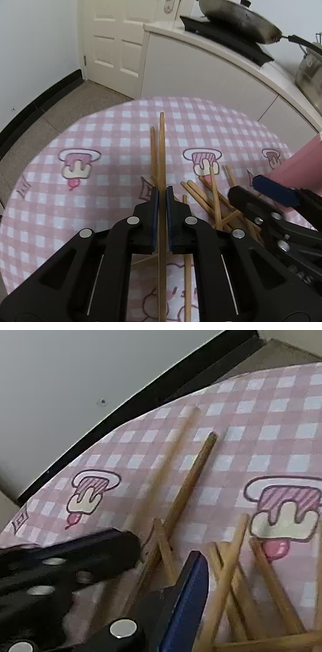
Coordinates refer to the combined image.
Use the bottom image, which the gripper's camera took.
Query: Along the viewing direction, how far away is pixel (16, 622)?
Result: 10.0 cm
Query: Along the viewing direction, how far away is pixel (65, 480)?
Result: 29.4 cm
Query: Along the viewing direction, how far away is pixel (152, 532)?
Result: 21.1 cm
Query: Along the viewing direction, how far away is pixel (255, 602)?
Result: 15.3 cm
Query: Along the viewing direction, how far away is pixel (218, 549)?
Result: 18.0 cm
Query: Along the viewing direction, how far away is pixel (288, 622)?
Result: 13.7 cm
